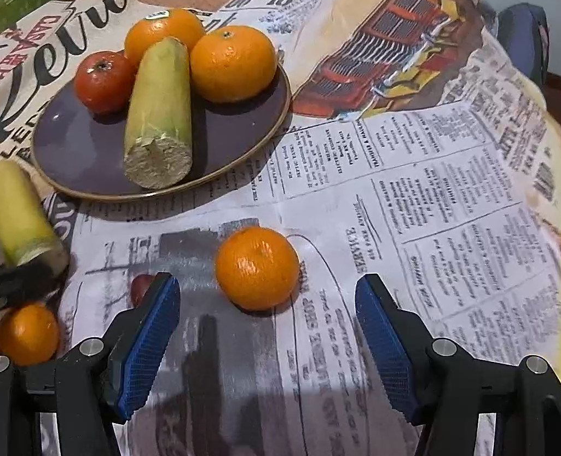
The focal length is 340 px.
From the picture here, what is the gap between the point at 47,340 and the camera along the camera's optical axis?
12.3cm

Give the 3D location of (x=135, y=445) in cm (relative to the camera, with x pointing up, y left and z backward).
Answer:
(-10.0, 6.3, -12.0)

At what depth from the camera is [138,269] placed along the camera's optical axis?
16.4 cm

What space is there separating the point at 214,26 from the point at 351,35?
152mm

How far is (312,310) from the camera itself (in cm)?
15.5

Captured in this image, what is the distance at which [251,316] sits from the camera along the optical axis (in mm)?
155

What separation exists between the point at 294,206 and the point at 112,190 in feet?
0.34

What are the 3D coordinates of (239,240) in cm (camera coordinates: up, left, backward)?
(-0.6, 1.8, -14.8)

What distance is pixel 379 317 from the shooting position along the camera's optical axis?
0.305 ft

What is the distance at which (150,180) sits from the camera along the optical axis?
16.4 cm

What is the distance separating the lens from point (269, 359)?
0.14m

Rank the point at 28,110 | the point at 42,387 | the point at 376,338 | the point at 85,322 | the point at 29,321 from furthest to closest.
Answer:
the point at 28,110 > the point at 85,322 > the point at 29,321 > the point at 376,338 > the point at 42,387

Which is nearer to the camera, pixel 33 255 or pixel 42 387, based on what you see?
pixel 42 387

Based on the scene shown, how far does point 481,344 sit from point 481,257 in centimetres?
5.0

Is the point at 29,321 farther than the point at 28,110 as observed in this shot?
No

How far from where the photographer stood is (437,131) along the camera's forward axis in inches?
8.07

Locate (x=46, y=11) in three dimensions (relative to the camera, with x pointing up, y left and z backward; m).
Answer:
(0.324, 0.359, -0.345)

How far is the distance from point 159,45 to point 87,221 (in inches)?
4.89

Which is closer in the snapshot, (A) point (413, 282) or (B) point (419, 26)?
(A) point (413, 282)

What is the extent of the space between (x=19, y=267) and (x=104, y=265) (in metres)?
0.05

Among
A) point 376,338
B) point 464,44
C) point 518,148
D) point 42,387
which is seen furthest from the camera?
point 464,44

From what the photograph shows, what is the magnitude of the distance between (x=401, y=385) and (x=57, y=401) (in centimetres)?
7.8

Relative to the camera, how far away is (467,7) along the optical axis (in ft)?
1.01
